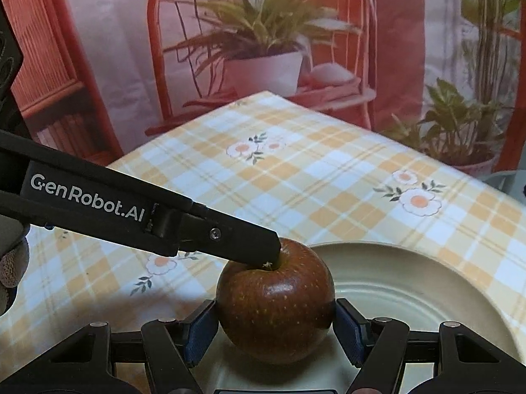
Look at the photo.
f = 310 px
Any idea how wide the dark red apple @ (277,314) is? Roughly is fine. -> 5 cm, roughly.
Tell me how far into the scene the dark red apple @ (277,314) sits, measured from the camera. Roughly is fine. -> Looks like 12 cm.
Can you measure the beige plate @ (405,285) to the dark red apple @ (277,314)? Roughly is fine. -> Roughly 10 cm.
